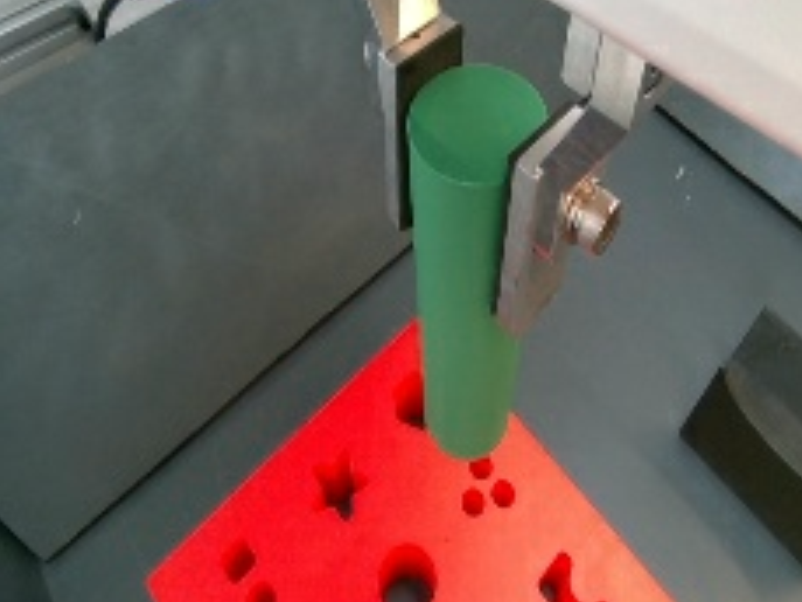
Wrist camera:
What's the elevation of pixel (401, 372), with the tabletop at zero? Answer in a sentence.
It's 4.9 centimetres up.

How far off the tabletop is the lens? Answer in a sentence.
The camera is at 38.5 centimetres.

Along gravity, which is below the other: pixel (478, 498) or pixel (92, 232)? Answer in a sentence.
It's pixel (478, 498).

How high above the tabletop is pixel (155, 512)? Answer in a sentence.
Its height is 0.0 centimetres.

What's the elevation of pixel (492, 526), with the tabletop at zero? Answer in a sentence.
Its height is 5.0 centimetres.

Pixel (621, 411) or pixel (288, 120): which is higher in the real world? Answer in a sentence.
Pixel (288, 120) is higher.

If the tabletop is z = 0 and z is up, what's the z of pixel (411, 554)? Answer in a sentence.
It's 3.9 centimetres up.

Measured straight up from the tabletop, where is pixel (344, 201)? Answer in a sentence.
Its height is 5.0 centimetres.

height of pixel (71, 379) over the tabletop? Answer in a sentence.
Its height is 6.2 centimetres.

